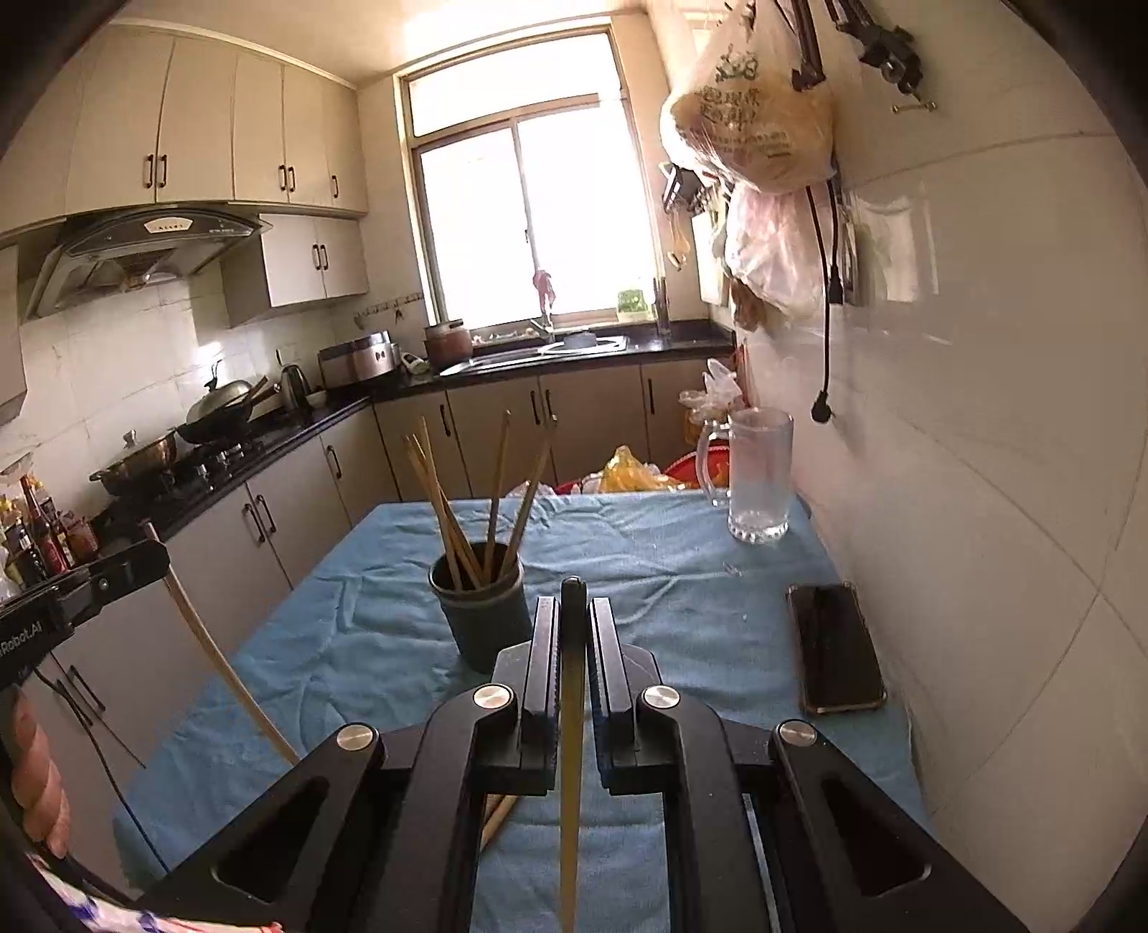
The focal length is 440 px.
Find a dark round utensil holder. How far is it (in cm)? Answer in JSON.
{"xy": [488, 620], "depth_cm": 35.9}
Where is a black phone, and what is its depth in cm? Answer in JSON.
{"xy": [839, 659], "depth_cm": 31.8}
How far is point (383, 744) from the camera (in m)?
0.066
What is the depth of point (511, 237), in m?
1.906
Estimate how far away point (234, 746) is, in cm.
29.4
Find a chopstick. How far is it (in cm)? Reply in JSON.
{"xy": [488, 555], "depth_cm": 40.2}
